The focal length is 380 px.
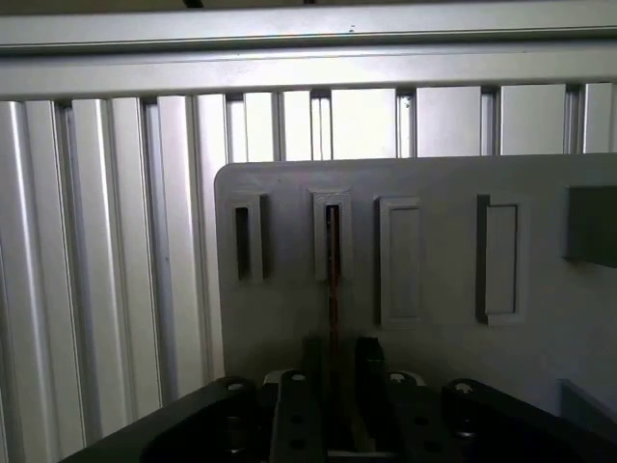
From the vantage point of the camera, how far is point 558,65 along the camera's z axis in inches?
6.82

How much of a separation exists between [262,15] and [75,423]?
21.7cm

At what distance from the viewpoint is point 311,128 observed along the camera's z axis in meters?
0.177

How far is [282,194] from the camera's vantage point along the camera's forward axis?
0.169 m

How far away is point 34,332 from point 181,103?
0.436 ft

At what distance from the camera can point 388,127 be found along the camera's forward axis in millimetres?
176

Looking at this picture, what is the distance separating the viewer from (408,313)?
0.554 feet

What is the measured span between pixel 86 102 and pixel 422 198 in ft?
0.524

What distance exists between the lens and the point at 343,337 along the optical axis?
0.177 meters

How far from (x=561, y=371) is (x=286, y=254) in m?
0.142

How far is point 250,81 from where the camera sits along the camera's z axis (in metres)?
0.173

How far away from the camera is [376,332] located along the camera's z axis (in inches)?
6.96

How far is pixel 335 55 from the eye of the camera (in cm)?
17.4

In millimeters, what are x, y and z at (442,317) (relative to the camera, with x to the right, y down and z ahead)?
(62, 38, 176)

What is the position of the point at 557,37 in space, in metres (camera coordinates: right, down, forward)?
(0.115, -0.092, 0.174)

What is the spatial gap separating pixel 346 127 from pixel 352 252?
0.060 meters

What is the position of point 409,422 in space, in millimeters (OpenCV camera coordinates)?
(23, 43, 87)

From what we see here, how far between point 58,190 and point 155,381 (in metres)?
0.103
